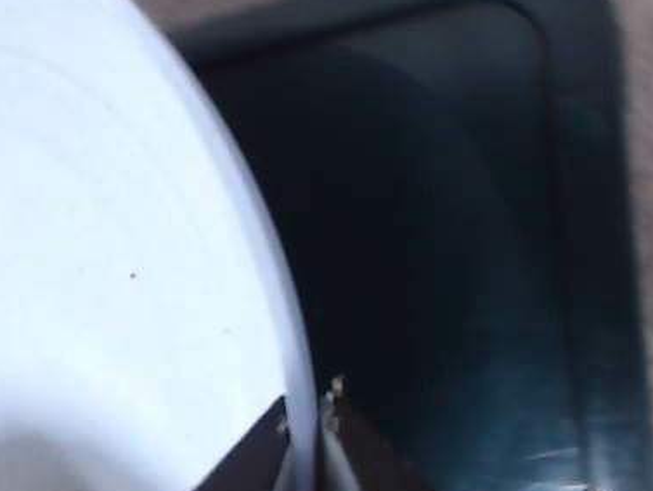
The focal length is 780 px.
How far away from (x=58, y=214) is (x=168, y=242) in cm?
3.1

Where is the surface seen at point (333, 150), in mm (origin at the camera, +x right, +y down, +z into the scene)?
(2, -21, 176)

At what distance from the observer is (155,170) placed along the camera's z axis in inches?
5.71

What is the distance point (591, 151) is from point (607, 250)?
0.063ft

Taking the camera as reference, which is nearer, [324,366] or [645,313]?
[645,313]

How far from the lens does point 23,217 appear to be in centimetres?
16.9

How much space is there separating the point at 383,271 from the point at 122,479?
0.238 ft

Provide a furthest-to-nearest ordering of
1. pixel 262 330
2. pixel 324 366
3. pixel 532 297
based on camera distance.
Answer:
pixel 324 366 → pixel 532 297 → pixel 262 330

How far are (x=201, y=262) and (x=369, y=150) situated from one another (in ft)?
0.161

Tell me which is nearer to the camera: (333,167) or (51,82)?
(51,82)

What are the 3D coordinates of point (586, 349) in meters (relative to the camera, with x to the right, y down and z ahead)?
(0.051, 0.020, 0.154)

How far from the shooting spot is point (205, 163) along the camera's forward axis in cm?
13.6

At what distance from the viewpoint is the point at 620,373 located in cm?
15.1

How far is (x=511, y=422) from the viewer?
6.37 inches

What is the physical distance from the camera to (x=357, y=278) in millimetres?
175

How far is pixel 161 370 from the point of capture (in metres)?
0.158

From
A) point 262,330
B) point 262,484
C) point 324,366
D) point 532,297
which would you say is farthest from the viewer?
point 324,366

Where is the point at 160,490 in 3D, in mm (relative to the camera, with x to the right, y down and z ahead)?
(-35, 51, 161)

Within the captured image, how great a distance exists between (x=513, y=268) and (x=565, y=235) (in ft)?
0.040

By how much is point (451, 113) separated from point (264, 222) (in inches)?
2.61

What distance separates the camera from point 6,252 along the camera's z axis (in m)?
0.174

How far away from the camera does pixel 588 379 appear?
0.505 feet

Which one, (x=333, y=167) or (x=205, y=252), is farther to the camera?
(x=333, y=167)
